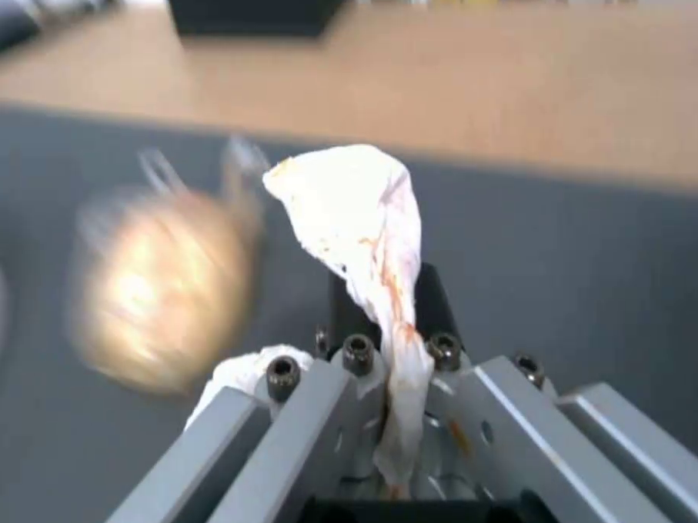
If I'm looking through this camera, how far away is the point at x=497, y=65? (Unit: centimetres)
~30.4 centimetres
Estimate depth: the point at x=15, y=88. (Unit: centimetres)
~41.0 centimetres
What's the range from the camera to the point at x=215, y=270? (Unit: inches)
~6.4 inches
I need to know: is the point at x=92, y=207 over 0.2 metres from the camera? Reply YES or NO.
YES
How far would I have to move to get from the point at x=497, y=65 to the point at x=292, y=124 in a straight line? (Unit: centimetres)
~17.0 centimetres
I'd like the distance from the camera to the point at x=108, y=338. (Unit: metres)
~0.148 metres
